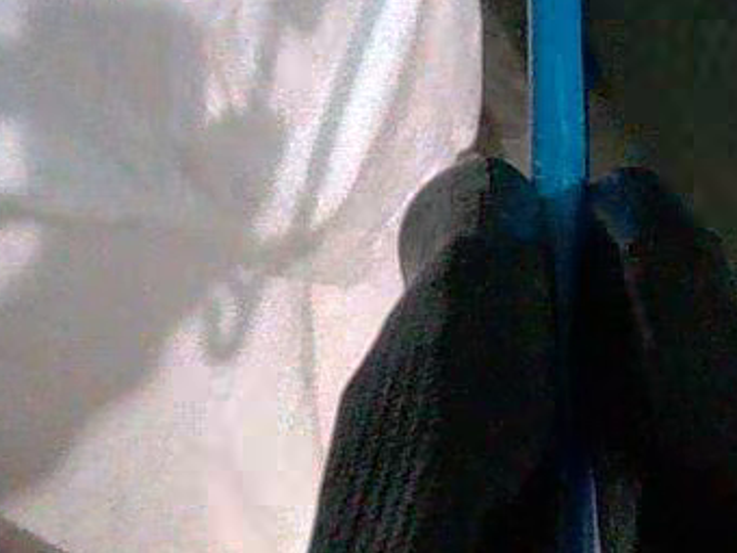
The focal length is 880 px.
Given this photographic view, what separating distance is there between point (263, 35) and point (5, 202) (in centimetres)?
10.4

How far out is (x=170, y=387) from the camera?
34.7 centimetres

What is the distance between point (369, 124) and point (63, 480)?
177 mm

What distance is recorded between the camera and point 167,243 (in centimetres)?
31.5

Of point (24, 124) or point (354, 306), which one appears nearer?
point (24, 124)

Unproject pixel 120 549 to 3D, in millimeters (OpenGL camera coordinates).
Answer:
(-96, -106, -373)

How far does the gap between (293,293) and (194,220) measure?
0.07 meters

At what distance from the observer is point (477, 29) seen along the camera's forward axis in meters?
0.42

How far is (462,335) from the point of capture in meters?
0.07

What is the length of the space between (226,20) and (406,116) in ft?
0.38

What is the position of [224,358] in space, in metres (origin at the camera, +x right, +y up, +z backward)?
(-0.056, -0.032, -0.363)

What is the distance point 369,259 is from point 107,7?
0.614 feet

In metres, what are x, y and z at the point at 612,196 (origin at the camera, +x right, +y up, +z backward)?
(0.024, 0.008, -0.084)

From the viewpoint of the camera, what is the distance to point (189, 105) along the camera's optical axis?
0.979ft

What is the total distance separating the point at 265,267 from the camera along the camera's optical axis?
1.181 ft

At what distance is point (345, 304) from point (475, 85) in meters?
0.13

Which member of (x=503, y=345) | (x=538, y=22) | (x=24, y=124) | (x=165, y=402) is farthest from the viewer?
(x=165, y=402)

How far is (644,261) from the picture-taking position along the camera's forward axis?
2.79 inches

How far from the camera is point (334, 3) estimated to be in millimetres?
331

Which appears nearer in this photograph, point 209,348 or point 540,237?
point 540,237

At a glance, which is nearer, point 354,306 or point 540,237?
point 540,237

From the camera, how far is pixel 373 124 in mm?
375

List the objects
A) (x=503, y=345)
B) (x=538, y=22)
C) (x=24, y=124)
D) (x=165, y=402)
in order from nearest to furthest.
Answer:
(x=503, y=345) → (x=538, y=22) → (x=24, y=124) → (x=165, y=402)
